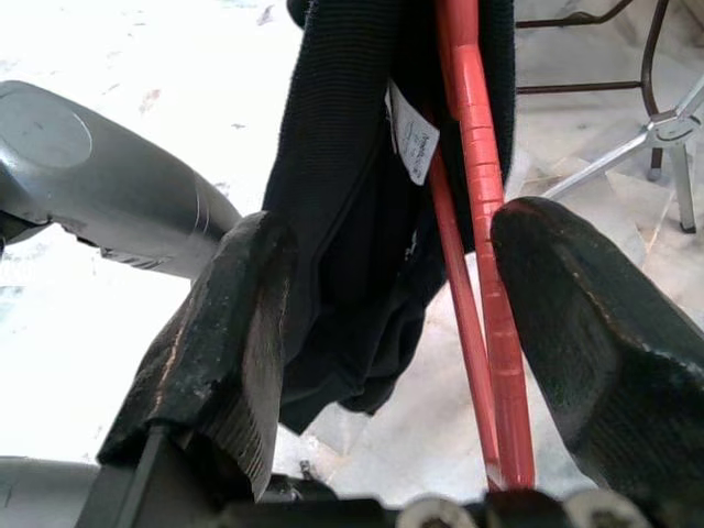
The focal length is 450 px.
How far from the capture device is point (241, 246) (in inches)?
2.90

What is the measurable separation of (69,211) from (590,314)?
0.30 m

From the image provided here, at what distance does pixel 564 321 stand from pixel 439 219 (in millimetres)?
118

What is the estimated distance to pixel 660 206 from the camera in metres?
1.01

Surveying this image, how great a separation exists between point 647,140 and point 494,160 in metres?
0.83

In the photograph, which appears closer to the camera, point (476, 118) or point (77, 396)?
point (476, 118)

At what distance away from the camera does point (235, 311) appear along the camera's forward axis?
0.202ft

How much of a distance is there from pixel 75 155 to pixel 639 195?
113.1 centimetres

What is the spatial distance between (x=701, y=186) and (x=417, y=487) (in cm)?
95.0

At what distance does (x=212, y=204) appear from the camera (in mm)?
352

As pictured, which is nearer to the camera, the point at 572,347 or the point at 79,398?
the point at 572,347

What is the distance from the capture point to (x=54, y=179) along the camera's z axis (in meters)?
0.25

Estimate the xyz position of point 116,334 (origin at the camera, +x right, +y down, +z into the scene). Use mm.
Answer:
(-480, 160, 882)

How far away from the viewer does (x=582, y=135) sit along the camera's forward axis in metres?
1.12

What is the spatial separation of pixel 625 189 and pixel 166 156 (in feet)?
3.46

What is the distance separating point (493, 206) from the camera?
0.11 meters

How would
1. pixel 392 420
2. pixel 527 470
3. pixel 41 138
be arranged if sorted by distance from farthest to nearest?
pixel 392 420
pixel 41 138
pixel 527 470

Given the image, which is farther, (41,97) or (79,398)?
(79,398)

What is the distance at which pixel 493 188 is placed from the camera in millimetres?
116

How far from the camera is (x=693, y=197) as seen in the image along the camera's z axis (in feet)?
3.35

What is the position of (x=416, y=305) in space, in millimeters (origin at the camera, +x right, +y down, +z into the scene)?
(39, 31, 276)

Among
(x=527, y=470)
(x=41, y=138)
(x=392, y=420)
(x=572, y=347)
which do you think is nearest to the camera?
(x=572, y=347)

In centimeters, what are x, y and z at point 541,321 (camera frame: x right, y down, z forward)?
(3.3, 1.2, 7.8)
